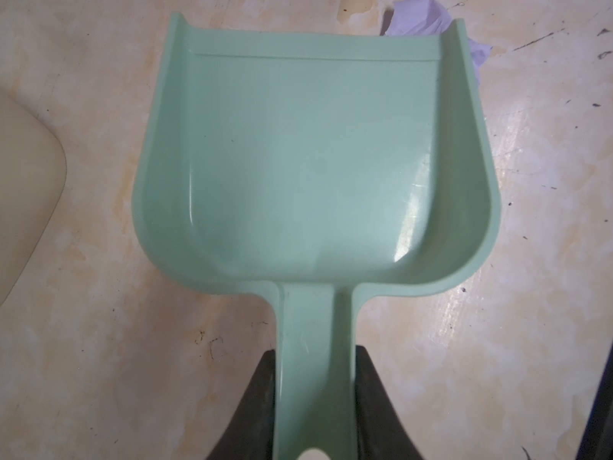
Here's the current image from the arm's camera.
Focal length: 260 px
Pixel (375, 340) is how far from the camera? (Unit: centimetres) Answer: 17.3
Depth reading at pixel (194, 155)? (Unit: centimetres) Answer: 12.6
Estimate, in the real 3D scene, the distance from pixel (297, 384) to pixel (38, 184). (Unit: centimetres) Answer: 24.5
